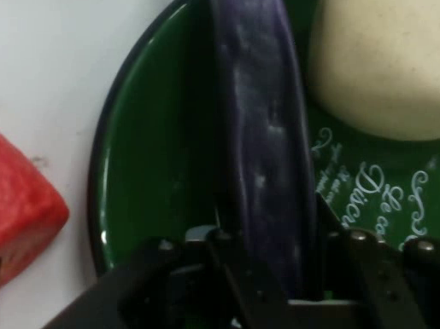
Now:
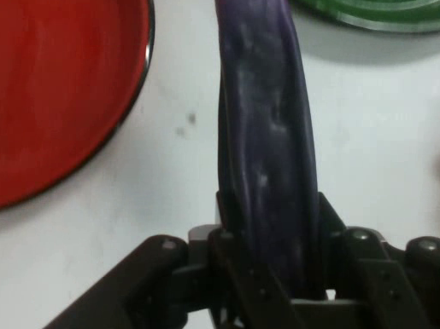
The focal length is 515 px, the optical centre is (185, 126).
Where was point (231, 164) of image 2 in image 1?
moved
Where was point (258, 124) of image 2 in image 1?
moved
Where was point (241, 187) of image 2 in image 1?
moved
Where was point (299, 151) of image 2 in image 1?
moved
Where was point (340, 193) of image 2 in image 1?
out of view
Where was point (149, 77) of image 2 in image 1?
out of view
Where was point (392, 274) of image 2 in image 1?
on the gripper
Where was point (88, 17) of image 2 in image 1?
out of view
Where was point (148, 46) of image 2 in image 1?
out of view
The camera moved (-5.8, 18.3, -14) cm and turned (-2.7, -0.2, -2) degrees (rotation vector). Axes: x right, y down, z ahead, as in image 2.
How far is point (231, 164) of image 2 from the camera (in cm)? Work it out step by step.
In image 1: it moved, so can't triangulate
Estimated depth: about 16.2 cm
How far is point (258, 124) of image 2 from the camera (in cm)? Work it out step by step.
In image 1: it moved, so can't triangulate
Estimated depth: about 15.8 cm
